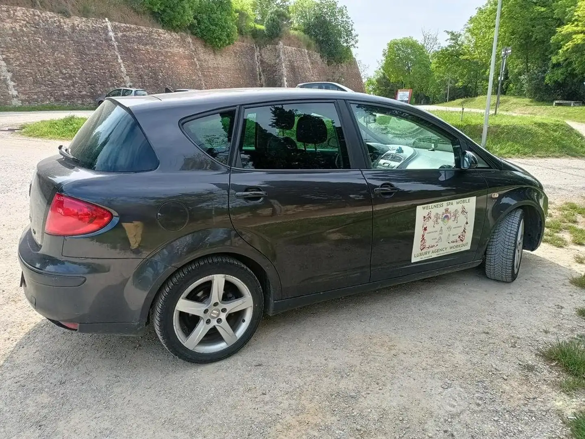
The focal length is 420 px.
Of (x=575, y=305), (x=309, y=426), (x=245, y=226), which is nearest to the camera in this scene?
(x=309, y=426)

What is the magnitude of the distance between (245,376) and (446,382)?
1.24 m

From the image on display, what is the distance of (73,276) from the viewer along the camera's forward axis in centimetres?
235

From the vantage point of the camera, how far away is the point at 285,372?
2.68 m

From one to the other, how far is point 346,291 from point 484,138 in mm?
11846

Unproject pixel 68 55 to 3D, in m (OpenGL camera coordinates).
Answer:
(-14.76, 10.81, -27.73)

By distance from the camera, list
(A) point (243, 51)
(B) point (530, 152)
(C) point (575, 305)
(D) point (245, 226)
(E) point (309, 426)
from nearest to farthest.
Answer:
(E) point (309, 426), (D) point (245, 226), (C) point (575, 305), (B) point (530, 152), (A) point (243, 51)

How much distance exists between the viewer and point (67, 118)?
15.7 meters

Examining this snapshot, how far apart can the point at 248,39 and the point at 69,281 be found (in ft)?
147

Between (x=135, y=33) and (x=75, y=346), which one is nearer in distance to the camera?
(x=75, y=346)

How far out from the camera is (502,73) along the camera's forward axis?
1692 cm

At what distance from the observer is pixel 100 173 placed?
2.45 m

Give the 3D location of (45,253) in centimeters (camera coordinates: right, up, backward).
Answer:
(-142, -20, -243)

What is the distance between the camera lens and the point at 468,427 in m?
2.24

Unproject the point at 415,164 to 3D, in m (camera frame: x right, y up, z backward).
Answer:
(1.04, 0.47, -3.55)

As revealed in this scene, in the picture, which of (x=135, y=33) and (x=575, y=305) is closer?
(x=575, y=305)

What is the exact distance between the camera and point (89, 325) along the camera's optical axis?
2.47m

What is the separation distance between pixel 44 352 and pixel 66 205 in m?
1.16

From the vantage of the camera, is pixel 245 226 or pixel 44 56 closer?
pixel 245 226

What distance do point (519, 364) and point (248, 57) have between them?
43.9m

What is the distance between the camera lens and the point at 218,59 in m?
39.0

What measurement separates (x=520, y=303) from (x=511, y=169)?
122cm

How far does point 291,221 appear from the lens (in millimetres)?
2801
